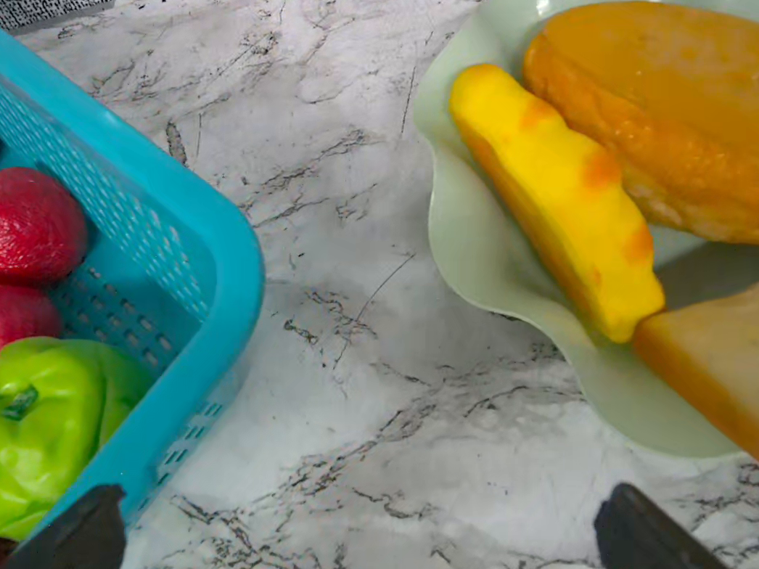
Centering the tool tip on the pale green plate seen at (467, 271) calls for a sideways translation of 4 cm right.
Counting only the direction the gripper points, the pale green plate seen at (467, 271) is ahead of the jaw tips by 11 cm.
